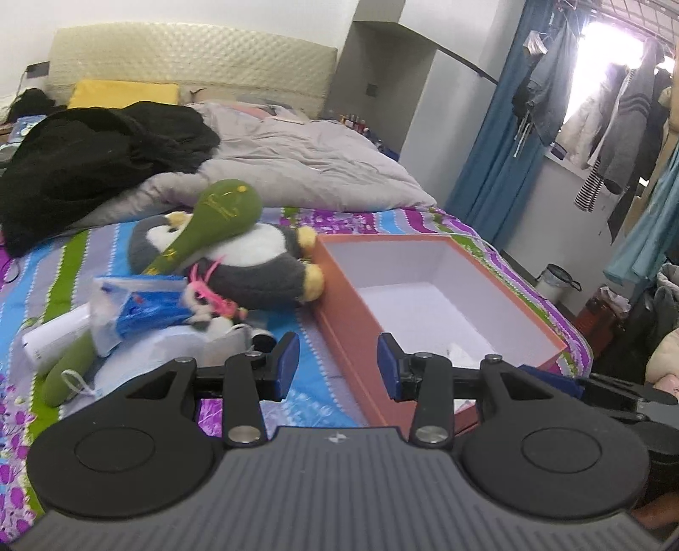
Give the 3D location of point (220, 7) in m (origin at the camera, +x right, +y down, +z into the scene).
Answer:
(-0.695, -1.518, 1.294)

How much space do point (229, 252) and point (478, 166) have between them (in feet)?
7.950

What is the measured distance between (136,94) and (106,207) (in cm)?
121.1

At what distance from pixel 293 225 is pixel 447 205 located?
217.3 cm

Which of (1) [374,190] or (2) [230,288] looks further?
(1) [374,190]

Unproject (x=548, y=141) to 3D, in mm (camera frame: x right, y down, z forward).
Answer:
(1036, -623, 1243)

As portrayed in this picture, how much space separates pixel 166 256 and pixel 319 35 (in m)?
1.991

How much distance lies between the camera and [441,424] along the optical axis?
0.064 metres

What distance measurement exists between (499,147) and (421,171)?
2.285ft

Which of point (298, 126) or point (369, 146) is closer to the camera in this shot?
point (298, 126)

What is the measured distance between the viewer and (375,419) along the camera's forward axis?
362 mm

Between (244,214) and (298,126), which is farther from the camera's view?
(298,126)

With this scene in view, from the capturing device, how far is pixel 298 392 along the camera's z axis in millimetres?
371

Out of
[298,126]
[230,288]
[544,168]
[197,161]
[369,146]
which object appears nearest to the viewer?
[230,288]

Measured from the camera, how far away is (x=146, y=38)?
1.160 meters

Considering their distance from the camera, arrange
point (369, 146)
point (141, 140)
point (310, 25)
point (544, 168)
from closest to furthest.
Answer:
point (141, 140), point (369, 146), point (310, 25), point (544, 168)

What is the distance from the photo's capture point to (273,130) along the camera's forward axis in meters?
1.098

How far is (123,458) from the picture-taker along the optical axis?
4.4cm

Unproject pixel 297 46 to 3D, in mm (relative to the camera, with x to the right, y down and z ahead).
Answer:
(-264, -1375, 1628)

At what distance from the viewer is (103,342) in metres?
0.282

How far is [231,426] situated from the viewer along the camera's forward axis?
63 millimetres

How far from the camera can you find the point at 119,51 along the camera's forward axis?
3.652 feet

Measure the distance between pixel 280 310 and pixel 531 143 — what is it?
2.228 meters
